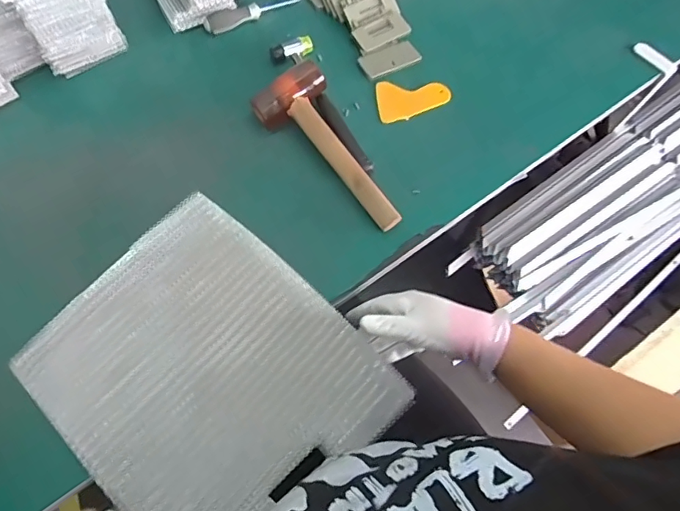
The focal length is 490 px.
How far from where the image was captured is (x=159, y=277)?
20.78 inches

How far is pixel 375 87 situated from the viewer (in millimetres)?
697

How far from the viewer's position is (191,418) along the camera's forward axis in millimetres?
486

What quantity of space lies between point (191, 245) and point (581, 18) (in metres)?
0.689

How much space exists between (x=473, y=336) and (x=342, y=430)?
0.161 m

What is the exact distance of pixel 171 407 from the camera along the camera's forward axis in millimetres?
484

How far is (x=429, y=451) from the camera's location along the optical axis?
35.9 centimetres

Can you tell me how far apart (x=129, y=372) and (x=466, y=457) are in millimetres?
332

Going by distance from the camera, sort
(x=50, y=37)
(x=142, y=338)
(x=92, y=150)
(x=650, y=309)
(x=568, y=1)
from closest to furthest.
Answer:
(x=142, y=338) < (x=50, y=37) < (x=92, y=150) < (x=568, y=1) < (x=650, y=309)

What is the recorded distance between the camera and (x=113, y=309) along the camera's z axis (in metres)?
0.509

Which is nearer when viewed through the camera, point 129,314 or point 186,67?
point 129,314

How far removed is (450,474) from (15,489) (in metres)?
0.495

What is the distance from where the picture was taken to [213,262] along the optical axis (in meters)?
0.544

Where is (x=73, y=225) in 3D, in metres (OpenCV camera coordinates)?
(-0.389, -0.043, 0.668)

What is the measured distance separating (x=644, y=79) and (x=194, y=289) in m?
0.699

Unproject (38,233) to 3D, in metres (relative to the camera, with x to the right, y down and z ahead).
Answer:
(-0.426, -0.030, 0.640)

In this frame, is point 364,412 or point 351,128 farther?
point 351,128

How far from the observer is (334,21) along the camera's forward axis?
0.741 meters

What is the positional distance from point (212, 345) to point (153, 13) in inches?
21.01

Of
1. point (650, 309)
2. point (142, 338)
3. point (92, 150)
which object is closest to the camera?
point (142, 338)

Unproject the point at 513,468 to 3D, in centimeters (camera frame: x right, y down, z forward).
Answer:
(9.7, 12.2, 31.1)

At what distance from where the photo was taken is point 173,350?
50.2 cm

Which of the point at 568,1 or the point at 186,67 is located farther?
the point at 568,1
